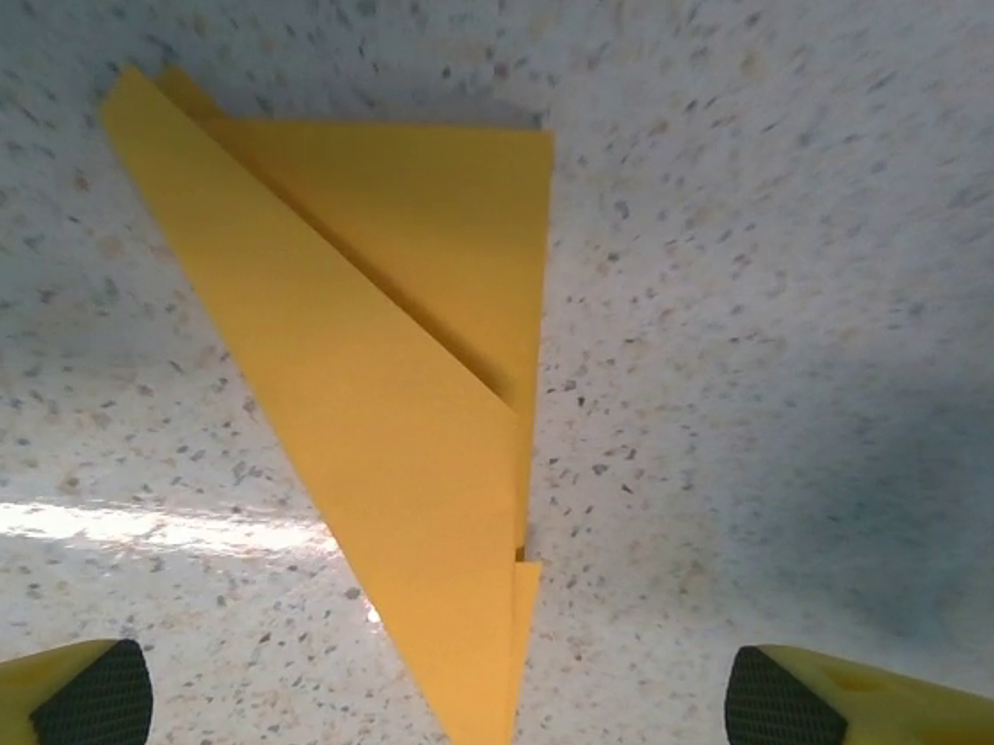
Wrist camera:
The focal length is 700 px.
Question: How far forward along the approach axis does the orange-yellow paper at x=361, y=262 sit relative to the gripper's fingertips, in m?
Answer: Approx. 0.072 meters.

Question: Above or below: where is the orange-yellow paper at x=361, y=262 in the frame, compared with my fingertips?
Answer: Above.

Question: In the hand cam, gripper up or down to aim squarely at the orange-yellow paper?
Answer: Up.

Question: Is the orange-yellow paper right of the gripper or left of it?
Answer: Left.

